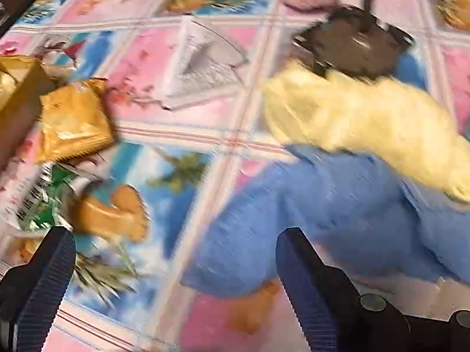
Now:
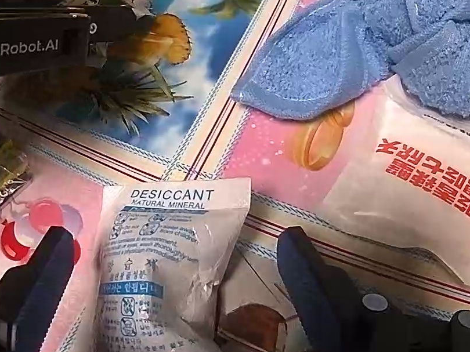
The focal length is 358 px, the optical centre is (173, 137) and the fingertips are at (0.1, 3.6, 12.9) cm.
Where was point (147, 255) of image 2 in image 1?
out of view
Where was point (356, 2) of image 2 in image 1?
[287, 178]
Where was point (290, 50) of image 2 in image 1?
[231, 229]
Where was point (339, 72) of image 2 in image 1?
[270, 252]
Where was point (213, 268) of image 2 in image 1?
out of view
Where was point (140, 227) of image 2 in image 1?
out of view
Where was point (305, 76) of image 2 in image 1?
[242, 256]
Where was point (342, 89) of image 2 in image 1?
[272, 267]
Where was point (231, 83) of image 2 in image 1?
[182, 261]
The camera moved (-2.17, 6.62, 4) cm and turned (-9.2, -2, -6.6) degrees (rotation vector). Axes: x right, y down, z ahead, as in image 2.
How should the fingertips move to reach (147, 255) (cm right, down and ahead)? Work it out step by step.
Match in image 1: out of view, so can't triangulate
Estimated depth ≈ 10.5 cm
Right of the camera = (x − centre x) × depth / focal length = (147 − 173) × 10.5 / 358 = -0.8 cm
Down from the camera = (y − centre y) × depth / focal length = (255 − 137) × 10.5 / 358 = 3.5 cm
Offset = (right, down, depth) − fingertips = (-0.8, 3.5, 10.5) − (0.1, 3.6, 12.9) = (-0.9, -0.1, -2.4) cm
Between the fingers? yes
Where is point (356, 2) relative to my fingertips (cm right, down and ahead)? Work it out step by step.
Match in image 1: (287, 178)
Lens distortion: too large to triangulate
Estimated depth ≈ 15.1 cm
Right of the camera ≈ 9.1 cm
Down from the camera ≈ -6.7 cm
Offset = (right, down, depth) − fingertips = (9.1, -6.7, 15.1) − (0.1, 3.6, 12.9) = (9.0, -10.3, 2.2) cm
Between the fingers? no
